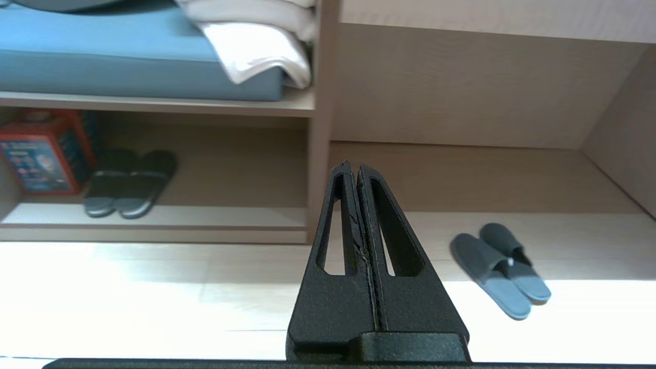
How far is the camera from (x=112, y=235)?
0.886m

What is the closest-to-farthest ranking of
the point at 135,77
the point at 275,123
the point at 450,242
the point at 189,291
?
the point at 135,77
the point at 189,291
the point at 450,242
the point at 275,123

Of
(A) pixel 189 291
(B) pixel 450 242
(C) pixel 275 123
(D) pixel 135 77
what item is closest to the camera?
(D) pixel 135 77

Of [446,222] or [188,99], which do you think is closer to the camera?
[188,99]

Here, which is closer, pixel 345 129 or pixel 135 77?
pixel 135 77

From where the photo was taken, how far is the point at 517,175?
1.277m

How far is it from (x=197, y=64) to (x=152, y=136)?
63.5cm

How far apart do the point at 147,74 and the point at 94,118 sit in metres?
0.517

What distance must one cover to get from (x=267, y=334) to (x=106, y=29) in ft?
2.410

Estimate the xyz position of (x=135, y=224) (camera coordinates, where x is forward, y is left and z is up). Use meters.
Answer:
(0.868, 0.513, -0.104)

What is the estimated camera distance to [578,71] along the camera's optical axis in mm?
1214

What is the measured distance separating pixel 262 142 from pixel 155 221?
1.481ft

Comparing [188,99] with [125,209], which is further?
[125,209]

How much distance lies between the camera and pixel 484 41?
1128 millimetres

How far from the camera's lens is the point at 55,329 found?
0.724 m

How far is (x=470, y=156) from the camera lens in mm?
1347

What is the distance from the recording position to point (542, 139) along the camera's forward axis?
1401mm

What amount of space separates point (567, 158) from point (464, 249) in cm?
81.0

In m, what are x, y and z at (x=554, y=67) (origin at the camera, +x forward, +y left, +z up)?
(1.201, -0.824, 0.432)

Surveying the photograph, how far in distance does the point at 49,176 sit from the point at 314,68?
77.6 cm

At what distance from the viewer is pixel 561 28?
59.6 cm

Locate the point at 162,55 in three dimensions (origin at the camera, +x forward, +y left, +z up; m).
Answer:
(0.627, 0.319, 0.247)

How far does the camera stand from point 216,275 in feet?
2.820
